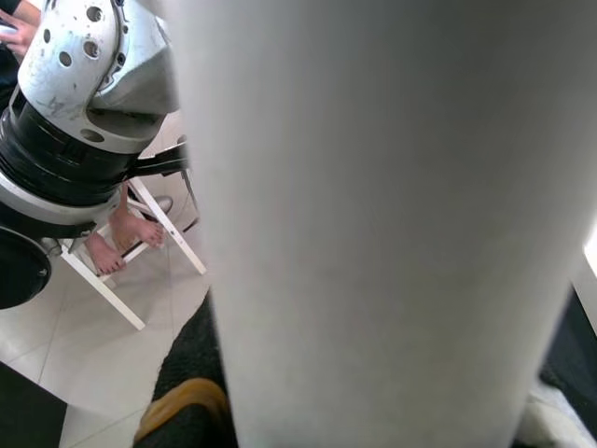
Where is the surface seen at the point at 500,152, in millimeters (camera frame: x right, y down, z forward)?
(25, -8, 45)

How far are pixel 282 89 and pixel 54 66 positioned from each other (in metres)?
0.141

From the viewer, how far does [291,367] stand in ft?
0.197

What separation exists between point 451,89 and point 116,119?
15.8 cm

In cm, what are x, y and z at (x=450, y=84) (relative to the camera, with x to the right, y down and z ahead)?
(1.8, -1.6, 4.4)

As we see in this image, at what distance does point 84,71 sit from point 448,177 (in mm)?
149

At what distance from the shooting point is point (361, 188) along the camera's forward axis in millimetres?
48

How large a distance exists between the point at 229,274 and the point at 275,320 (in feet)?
0.034

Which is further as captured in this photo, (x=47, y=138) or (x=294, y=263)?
(x=47, y=138)

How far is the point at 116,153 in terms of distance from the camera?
0.175 metres

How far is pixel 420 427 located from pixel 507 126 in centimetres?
4.9

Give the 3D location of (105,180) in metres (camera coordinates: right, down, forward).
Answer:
(-0.095, -0.019, 0.186)

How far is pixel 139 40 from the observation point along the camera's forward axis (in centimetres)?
14.0

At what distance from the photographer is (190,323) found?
77 mm

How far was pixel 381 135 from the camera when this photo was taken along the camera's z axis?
4.6 cm

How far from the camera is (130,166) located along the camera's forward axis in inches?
7.72

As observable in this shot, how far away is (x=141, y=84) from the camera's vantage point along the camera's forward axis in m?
0.148

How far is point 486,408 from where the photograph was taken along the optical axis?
0.060m

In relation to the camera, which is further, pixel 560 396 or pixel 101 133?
pixel 101 133

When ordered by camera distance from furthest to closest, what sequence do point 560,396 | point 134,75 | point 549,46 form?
1. point 134,75
2. point 560,396
3. point 549,46

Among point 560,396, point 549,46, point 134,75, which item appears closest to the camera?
point 549,46

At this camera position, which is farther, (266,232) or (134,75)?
(134,75)
